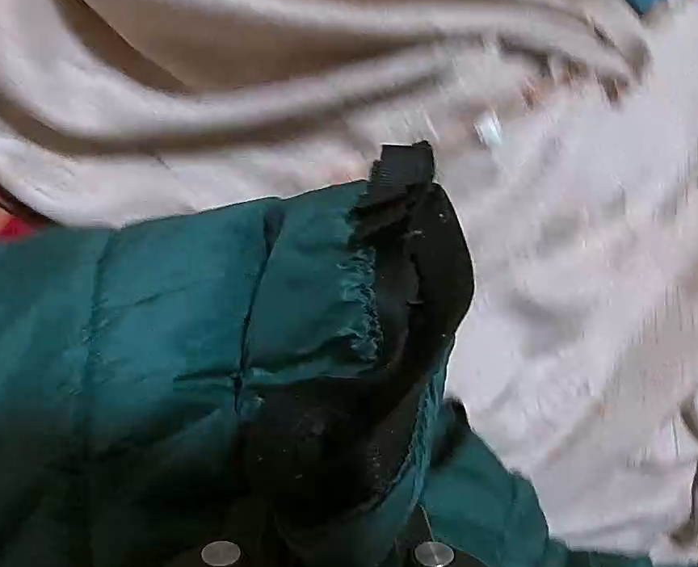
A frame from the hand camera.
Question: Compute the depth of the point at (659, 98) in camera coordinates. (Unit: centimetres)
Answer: 52 centimetres.

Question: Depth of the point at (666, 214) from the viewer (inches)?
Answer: 20 inches.

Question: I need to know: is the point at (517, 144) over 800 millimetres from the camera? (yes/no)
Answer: No.

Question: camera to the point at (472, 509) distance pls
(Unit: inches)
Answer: 16 inches.

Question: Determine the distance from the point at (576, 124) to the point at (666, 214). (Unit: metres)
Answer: 0.17 metres.

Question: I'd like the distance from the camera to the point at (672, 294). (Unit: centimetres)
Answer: 51 centimetres.

